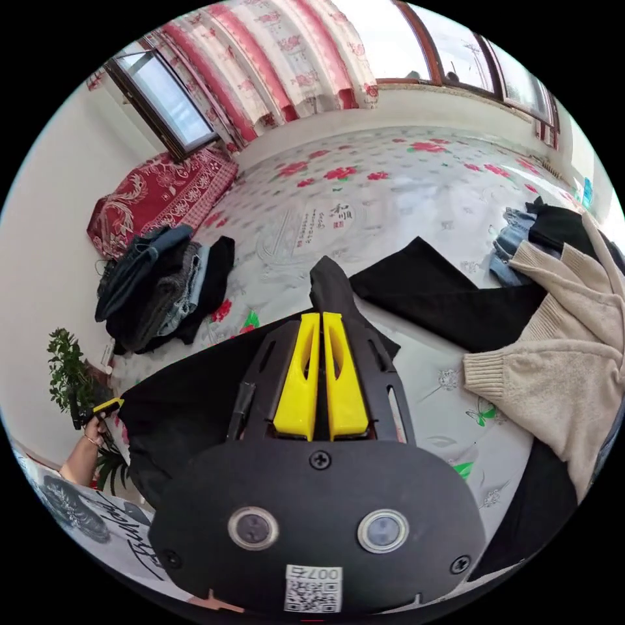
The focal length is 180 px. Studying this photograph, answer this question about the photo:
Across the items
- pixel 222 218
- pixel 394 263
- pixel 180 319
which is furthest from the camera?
pixel 222 218

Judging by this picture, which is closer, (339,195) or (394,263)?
(394,263)

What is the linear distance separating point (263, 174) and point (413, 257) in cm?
146.3

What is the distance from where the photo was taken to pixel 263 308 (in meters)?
0.535

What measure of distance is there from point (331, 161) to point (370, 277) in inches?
40.84

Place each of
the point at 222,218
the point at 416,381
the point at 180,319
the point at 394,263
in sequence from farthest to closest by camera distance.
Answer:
the point at 222,218, the point at 180,319, the point at 394,263, the point at 416,381

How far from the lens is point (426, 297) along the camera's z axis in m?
0.362

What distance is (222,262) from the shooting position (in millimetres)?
636

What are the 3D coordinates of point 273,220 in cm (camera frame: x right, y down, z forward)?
(-18.4, -45.5, 76.6)

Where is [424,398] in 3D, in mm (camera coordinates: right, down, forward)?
(212, 154, 293)

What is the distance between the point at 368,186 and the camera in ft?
2.170

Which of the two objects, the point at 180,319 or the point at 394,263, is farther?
the point at 180,319

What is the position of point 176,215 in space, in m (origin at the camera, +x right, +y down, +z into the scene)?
(-1.037, -0.773, 1.014)

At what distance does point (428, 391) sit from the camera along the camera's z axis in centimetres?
29.7

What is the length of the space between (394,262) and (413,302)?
127 mm

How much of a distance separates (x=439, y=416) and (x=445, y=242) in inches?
17.88

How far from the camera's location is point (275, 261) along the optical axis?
61.6cm

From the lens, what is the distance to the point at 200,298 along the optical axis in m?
0.583

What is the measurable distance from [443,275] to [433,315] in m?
0.119

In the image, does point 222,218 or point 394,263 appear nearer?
point 394,263

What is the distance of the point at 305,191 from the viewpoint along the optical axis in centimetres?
80.7

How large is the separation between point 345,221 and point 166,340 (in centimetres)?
88.7

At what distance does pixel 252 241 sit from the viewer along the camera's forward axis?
744mm
